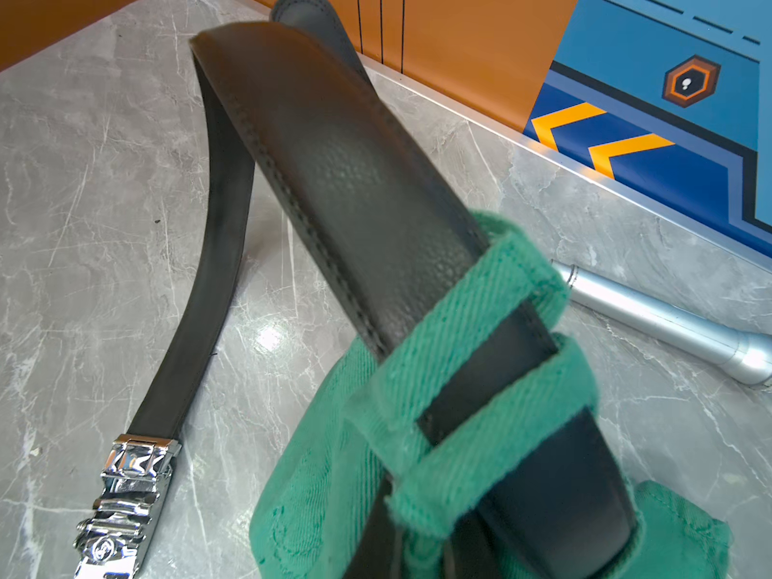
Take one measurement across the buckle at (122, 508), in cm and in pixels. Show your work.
Actual span ≈ 4.5 cm
Opposite edges: (97, 499), (157, 521)
Apparent span = √((157 − 97)² + (521 − 499)²) = 64 px
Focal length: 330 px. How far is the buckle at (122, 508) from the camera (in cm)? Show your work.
Distance = focal length × actual span / apparent span = 330 × 4.5 / 64 = 23.2 cm
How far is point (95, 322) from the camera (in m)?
0.29
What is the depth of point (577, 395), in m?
0.07
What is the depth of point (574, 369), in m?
0.07
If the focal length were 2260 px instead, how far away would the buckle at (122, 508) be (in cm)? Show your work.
Distance = focal length × actual span / apparent span = 2260 × 4.5 / 64 = 158.9 cm
